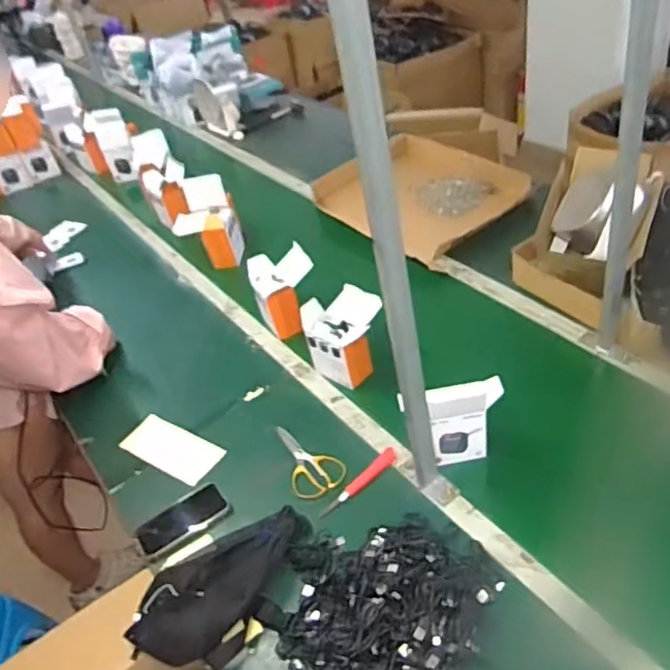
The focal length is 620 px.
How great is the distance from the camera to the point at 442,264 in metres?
1.464

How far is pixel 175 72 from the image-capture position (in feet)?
8.026

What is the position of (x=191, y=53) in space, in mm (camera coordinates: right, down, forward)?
(-533, -1057, 2509)

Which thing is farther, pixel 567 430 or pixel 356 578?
pixel 567 430

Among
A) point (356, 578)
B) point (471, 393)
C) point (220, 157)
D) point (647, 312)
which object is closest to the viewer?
point (356, 578)

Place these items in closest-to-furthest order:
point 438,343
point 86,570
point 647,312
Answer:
point 647,312
point 438,343
point 86,570

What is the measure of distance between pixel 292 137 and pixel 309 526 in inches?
73.55

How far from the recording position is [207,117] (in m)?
2.435

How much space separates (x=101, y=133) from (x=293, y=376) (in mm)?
1431

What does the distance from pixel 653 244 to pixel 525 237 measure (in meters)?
0.276

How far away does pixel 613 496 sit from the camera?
1.084 metres

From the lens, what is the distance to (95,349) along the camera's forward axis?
134.2 cm

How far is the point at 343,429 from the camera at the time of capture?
112.0cm

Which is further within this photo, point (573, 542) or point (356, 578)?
point (573, 542)

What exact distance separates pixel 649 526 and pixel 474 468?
369 mm

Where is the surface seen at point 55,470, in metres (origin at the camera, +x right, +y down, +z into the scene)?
(-0.640, 0.316, 1.469)

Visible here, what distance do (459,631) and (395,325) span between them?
1.334 ft

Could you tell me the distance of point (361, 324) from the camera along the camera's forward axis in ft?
3.790

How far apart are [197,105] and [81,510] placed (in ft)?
5.141

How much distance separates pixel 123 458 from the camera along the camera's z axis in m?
1.279

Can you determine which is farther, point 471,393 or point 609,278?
point 609,278

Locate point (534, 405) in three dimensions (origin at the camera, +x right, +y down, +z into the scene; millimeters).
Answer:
(411, 146, 1233)

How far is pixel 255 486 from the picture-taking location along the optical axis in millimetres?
1053
